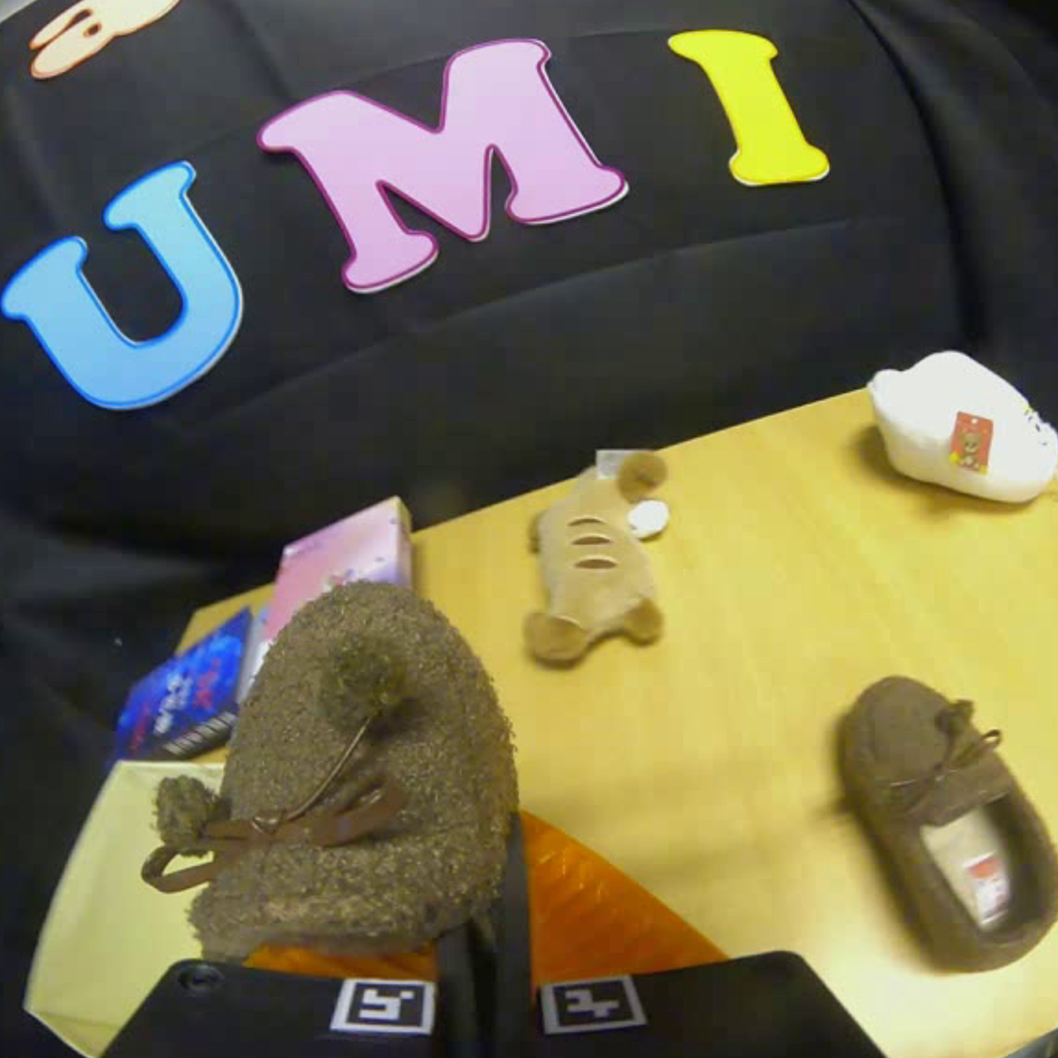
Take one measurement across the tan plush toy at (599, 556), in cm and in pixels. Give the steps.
Physical size: about 9.7 cm
Edge pixels: (538, 554), (647, 558)
Apparent size = sqrt((647 - 538)^2 + (558 - 554)^2) = 109 px
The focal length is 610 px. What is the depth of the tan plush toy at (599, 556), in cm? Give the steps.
Depth = focal length * physical size / apparent size = 610 * 9.7 / 109 = 54.3 cm
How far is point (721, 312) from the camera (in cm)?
66.1
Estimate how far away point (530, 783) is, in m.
0.43
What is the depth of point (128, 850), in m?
0.35
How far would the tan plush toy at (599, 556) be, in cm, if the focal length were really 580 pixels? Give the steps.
Depth = focal length * physical size / apparent size = 580 * 9.7 / 109 = 51.6 cm
